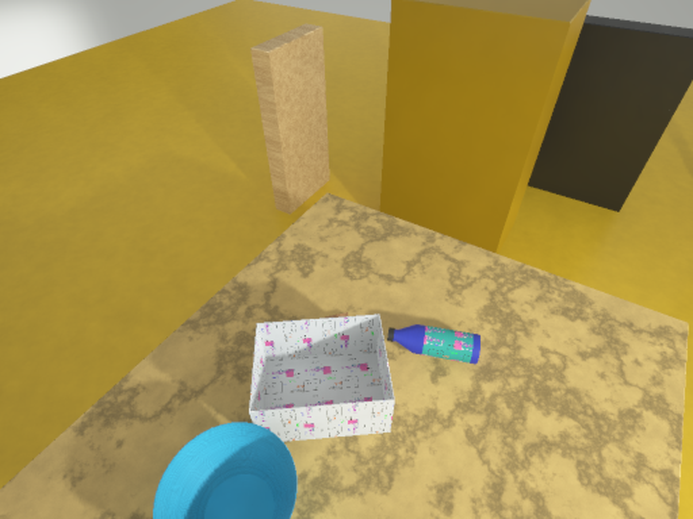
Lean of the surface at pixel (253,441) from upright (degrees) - 24 deg
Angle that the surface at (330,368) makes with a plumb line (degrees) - 90 deg
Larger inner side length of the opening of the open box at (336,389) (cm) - 24.0 centimeters
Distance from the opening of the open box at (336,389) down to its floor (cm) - 12.5 centimeters
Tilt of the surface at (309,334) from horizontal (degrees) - 90 deg
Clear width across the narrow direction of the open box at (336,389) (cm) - 18.0 centimeters
